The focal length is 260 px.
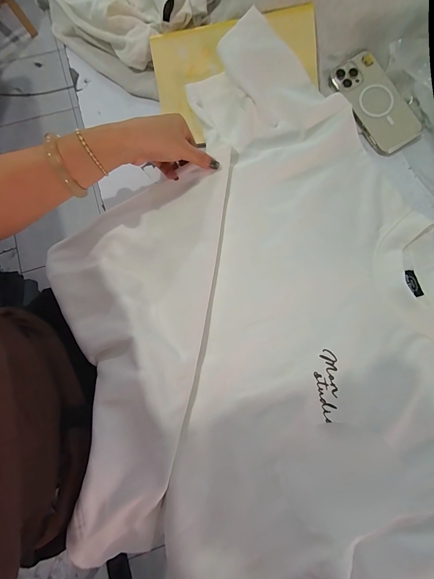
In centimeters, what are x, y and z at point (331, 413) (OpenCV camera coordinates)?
(14.5, 15.7, 33.2)

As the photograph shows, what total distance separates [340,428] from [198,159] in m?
0.392

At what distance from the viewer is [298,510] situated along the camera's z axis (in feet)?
1.008

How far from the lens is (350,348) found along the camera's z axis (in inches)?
13.61

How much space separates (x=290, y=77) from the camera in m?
0.379

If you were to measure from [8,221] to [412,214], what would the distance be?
20.56 inches

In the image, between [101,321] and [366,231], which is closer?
[101,321]

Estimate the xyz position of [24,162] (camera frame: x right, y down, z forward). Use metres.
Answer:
(-0.200, -0.132, 0.267)

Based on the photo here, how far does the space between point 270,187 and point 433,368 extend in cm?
33.0

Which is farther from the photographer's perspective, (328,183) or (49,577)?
(49,577)

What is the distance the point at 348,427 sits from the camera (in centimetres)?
33.1

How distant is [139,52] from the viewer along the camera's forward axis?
0.392 meters

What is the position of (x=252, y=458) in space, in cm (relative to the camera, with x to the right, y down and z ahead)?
(4.4, 20.7, 32.4)

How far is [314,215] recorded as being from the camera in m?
0.378

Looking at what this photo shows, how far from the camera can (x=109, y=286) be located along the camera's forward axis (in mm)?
352

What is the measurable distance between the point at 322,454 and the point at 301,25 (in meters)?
0.589

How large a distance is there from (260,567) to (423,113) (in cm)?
66.4

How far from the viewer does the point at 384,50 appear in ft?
1.269

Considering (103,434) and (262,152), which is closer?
(103,434)

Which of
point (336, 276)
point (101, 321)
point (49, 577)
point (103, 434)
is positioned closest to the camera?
point (103, 434)

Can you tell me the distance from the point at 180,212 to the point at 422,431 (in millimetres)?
425

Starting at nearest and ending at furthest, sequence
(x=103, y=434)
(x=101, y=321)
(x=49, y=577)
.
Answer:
(x=103, y=434)
(x=101, y=321)
(x=49, y=577)

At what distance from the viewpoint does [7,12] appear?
130.2 centimetres
